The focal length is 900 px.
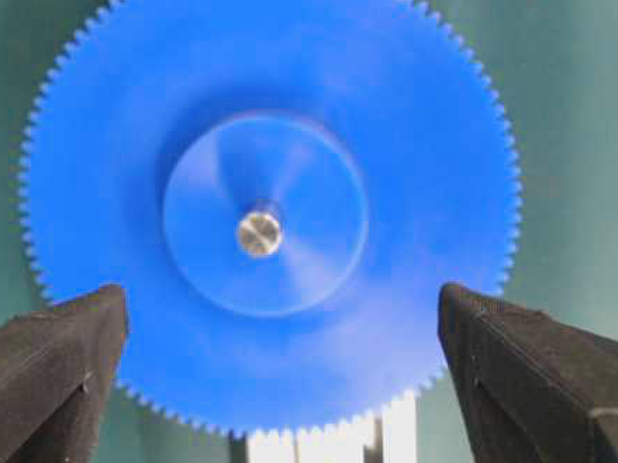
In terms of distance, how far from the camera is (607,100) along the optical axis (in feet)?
1.037

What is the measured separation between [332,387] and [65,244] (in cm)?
9.4

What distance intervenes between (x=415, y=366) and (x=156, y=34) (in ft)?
0.418

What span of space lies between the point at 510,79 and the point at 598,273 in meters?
0.080

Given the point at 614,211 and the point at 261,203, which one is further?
the point at 614,211

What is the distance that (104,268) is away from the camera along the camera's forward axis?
272 millimetres

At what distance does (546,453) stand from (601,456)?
0.017m

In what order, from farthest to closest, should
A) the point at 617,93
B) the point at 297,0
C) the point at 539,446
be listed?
the point at 617,93, the point at 297,0, the point at 539,446

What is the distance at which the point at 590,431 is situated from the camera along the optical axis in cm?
9.5

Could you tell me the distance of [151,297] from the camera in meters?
0.275

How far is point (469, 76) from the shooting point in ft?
0.849

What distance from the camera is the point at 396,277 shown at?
275 millimetres

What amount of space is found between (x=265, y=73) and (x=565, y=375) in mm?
168

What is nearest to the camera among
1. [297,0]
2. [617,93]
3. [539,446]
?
[539,446]

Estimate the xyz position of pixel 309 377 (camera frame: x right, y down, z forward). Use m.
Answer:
(0.000, 0.046, 0.283)

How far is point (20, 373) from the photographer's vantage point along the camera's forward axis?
0.115 m

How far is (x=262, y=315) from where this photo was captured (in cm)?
27.1

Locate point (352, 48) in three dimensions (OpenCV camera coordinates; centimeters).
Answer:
(1.2, -5.2, 25.8)

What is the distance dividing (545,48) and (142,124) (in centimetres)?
14.3

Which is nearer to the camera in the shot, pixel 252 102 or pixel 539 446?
pixel 539 446

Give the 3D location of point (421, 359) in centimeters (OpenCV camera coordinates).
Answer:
(3.5, 4.0, 28.0)

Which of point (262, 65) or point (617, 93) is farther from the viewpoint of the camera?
point (617, 93)

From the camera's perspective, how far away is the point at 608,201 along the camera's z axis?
0.325 metres
